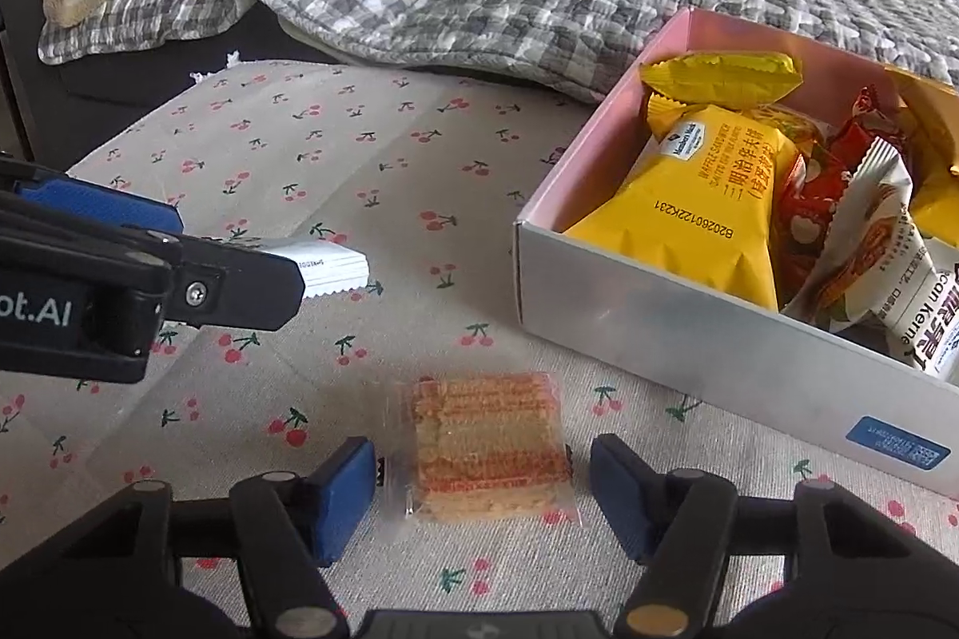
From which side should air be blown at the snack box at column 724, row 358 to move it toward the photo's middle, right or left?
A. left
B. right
B. right
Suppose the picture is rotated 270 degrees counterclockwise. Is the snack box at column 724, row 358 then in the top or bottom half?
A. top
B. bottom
B. bottom
